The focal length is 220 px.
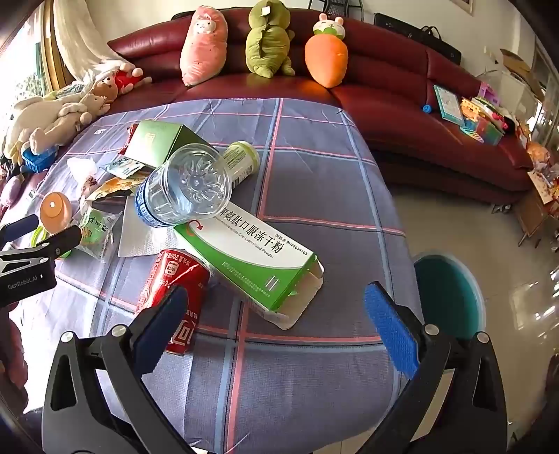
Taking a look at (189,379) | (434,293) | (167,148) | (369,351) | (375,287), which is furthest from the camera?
(434,293)

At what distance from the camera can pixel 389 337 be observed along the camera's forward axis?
7.4 centimetres

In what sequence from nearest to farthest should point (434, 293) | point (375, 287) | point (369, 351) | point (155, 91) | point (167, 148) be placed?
point (375, 287)
point (369, 351)
point (167, 148)
point (434, 293)
point (155, 91)

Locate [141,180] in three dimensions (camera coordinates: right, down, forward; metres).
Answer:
(-0.201, -0.069, 0.268)

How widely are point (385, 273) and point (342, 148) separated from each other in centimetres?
25.6

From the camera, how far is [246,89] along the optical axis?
761 mm

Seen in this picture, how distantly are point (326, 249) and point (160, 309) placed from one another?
203mm

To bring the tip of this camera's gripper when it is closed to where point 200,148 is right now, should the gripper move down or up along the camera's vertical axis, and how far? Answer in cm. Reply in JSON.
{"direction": "up", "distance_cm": 10.3}

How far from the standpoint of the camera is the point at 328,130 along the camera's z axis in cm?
42.4

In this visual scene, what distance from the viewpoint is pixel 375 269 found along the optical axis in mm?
234

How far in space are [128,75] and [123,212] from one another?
1124 millimetres

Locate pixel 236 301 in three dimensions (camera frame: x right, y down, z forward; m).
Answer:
(-0.041, 0.076, 0.206)

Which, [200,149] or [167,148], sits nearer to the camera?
[200,149]

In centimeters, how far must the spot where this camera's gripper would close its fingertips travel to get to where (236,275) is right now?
7.7

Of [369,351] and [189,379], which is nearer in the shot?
[189,379]

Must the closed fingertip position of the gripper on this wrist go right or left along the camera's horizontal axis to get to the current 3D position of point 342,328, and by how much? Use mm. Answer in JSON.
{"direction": "right", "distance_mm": 66}

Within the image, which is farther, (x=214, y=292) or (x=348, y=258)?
(x=348, y=258)

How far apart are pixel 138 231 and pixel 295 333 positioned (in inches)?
9.18

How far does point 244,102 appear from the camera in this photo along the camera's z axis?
1.647 feet

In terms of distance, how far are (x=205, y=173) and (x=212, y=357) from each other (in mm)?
168

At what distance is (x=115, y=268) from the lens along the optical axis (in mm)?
211

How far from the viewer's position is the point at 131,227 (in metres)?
0.25

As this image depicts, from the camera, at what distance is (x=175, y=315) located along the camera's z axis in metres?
0.09

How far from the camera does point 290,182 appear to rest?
0.32 m

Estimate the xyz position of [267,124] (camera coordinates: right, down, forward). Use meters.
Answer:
(-0.020, -0.223, 0.429)

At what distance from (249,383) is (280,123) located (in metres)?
0.46

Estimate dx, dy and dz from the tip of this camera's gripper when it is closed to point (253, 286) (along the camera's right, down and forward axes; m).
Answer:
(-0.021, 0.018, 0.059)
